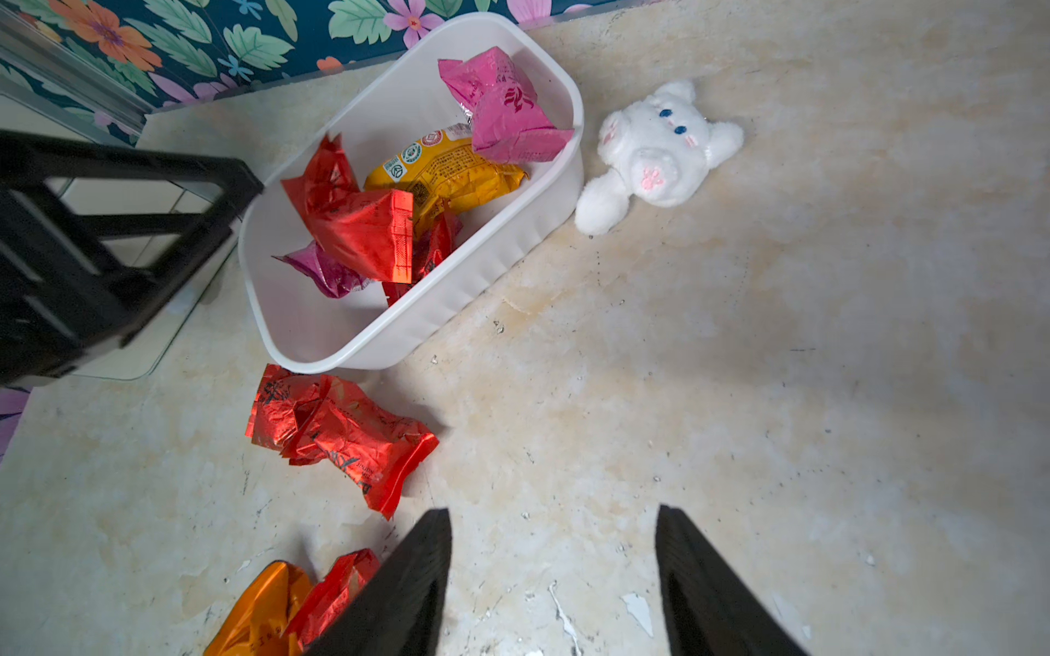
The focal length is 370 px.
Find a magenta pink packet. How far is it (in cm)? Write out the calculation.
Position in the image: (515, 133)
Opposite edges: (472, 129), (530, 81)
Span in the image = √((530 − 472)² + (129 − 81)²) = 75 px
Actual span ≈ 4.2 cm
Distance = focal length × actual span ÷ span in the image = 370 × 4.2 ÷ 75 = 20.7 cm
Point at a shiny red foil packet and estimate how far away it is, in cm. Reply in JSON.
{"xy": [315, 417], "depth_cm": 23.5}
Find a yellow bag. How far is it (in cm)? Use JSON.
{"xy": [271, 599], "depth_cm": 23.0}
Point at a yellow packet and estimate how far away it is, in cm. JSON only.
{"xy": [439, 169], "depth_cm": 24.2}
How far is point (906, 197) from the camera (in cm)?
21.4
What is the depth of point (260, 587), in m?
0.232
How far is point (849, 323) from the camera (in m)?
0.206
